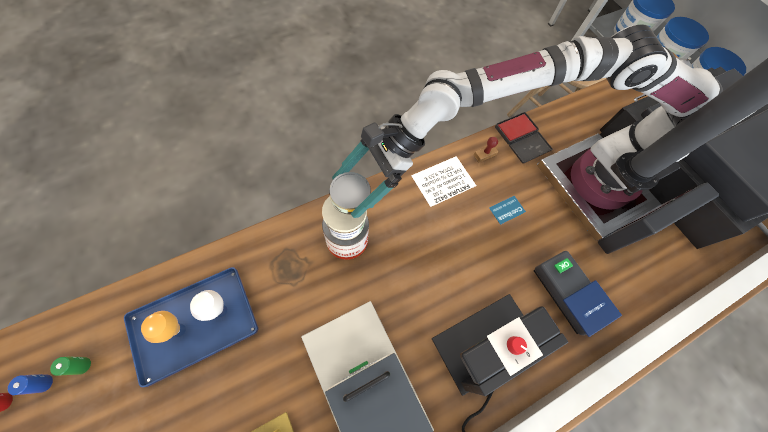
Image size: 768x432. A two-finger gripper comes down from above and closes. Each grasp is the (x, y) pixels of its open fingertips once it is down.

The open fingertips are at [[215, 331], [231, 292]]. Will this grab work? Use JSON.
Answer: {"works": false, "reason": "slips"}

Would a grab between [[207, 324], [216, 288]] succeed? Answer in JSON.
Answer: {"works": true}

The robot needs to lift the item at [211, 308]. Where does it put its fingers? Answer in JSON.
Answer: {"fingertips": [[198, 325], [219, 287]]}

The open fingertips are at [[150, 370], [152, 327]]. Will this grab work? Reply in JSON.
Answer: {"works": false, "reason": "finger_hits_object"}

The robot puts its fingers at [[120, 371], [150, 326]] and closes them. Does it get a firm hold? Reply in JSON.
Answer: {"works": false, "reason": "finger_hits_object"}

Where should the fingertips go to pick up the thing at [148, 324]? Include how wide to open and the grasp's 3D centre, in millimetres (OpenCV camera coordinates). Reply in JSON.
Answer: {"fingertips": [[154, 348], [171, 306]], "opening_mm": 79, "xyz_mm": [-429, 216, 659]}

